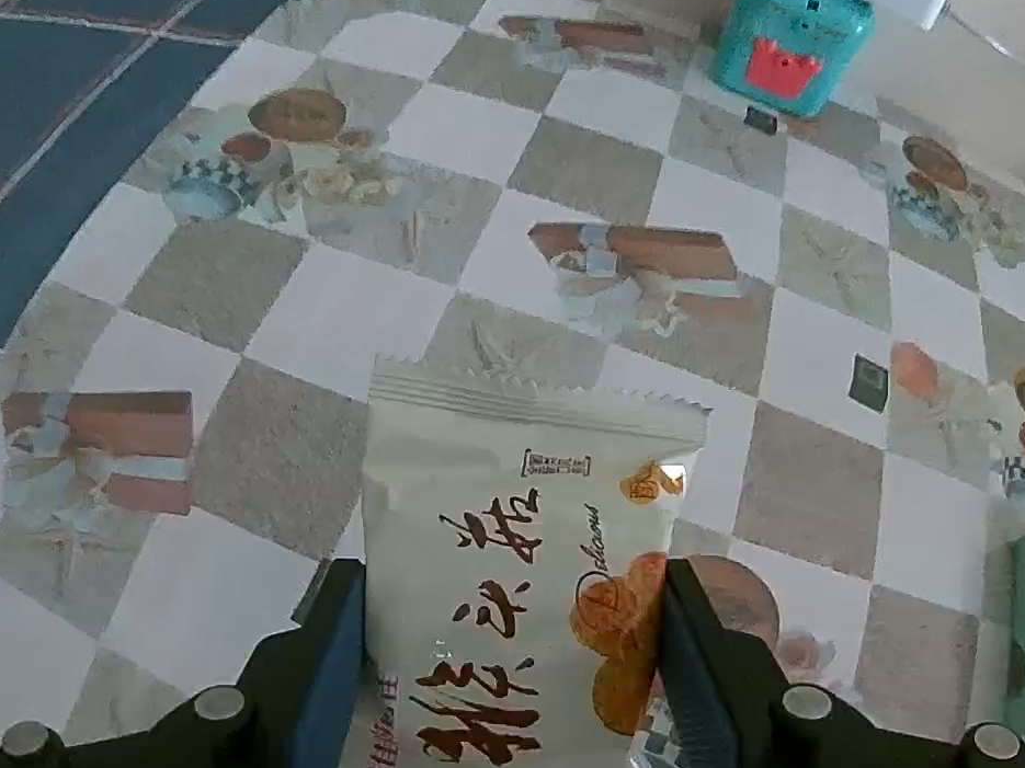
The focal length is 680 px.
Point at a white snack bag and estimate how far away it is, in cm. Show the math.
Position in the image: (516, 508)
Opposite edges: (368, 593), (658, 623)
Span in pixels = √((658 − 368)² + (623 − 593)²) = 292 px
Actual span ≈ 4.8 cm
Depth = focal length × actual span ÷ span in pixels = 680 × 4.8 ÷ 292 = 11.2 cm
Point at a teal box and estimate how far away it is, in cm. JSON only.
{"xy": [790, 38], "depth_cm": 30.1}
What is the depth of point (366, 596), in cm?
10.9
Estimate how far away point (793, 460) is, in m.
0.251
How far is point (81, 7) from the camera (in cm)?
34.9
